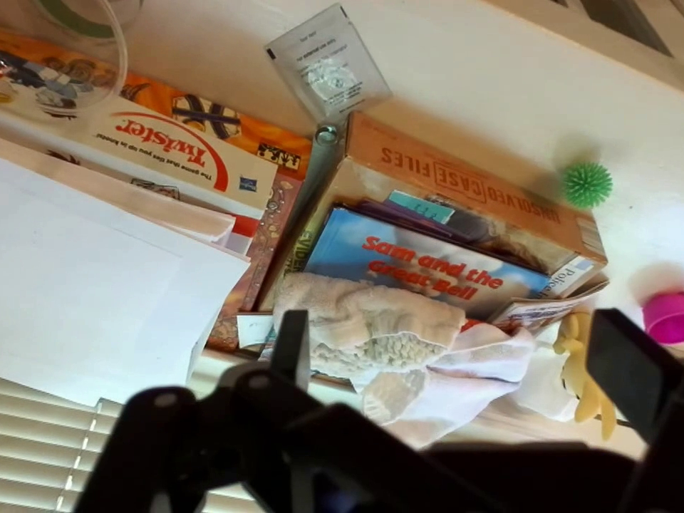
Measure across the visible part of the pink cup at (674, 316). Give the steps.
Physical span ≈ 5.6 cm
Endpoints: (670, 292), (680, 343)
Span in the image = √((680 − 670)² + (343 − 292)²) = 52 px
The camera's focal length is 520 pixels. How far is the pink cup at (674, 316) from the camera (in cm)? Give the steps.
Distance from the camera = focal length × physical span / span in the image = 520 × 5.6 / 52 = 56.0 cm
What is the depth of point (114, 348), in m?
0.457
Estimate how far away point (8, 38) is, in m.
0.351
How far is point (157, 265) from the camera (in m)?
0.372
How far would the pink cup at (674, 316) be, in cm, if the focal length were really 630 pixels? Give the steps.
Distance from the camera = focal length × physical span / span in the image = 630 × 5.6 / 52 = 67.8 cm
